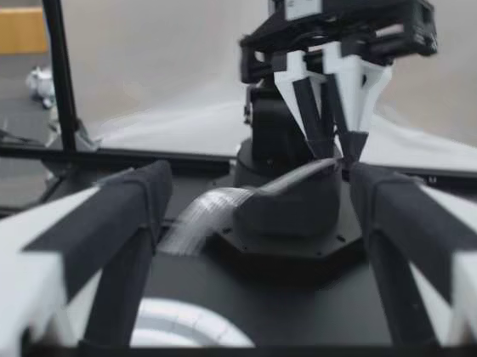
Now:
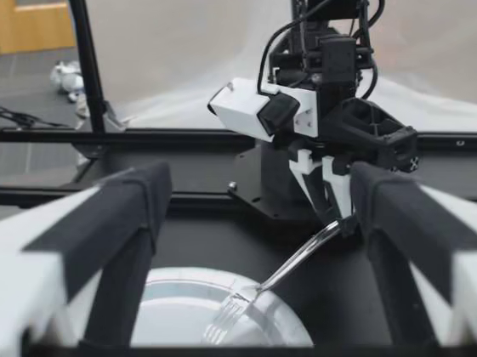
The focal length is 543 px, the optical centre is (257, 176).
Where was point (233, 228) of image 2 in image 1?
[201, 258]
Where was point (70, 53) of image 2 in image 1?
[46, 59]
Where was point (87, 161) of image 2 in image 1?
[55, 179]
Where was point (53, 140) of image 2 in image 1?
[22, 156]
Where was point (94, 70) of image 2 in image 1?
[68, 88]
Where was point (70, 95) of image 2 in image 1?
[45, 101]
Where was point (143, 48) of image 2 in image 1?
[119, 68]
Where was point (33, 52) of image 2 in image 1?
[10, 55]
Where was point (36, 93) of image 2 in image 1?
[10, 98]
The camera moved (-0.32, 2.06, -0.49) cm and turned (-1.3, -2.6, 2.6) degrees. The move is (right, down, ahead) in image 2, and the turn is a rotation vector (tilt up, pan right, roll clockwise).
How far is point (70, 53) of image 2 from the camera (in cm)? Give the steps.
Same point in image 1: (46, 59)
Lens distortion: small
With the camera's turn undone = (46, 59) rotated by (1.3, 2.6, -2.6) degrees = (68, 57)
Parallax in y = 57 − 53 = 4 px, too small to triangulate
Depth by eye ≈ 349.5 cm
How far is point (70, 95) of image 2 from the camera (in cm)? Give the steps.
Same point in image 1: (45, 101)
Lens distortion: small
With the camera's turn undone = (45, 101) rotated by (1.3, 2.6, -2.6) degrees = (69, 99)
Parallax in y = 99 − 95 = 4 px, too small to triangulate
Depth by eye ≈ 279.0 cm
